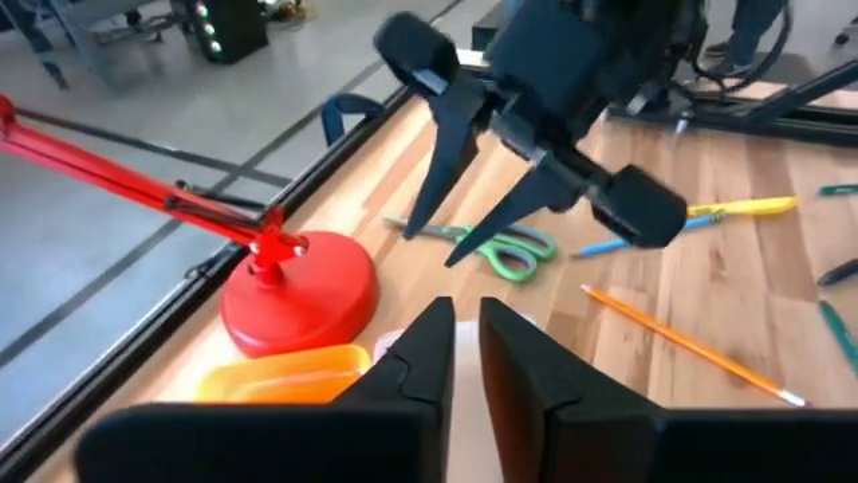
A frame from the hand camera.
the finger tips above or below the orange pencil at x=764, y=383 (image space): Above
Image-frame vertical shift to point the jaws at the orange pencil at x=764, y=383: Down
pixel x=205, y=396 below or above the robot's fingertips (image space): Below
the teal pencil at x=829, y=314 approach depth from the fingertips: 9.6 in
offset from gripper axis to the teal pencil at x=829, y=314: Right by 13.5 in, down by 5.2 in
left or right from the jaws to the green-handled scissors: Right
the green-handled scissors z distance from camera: 18.1 in
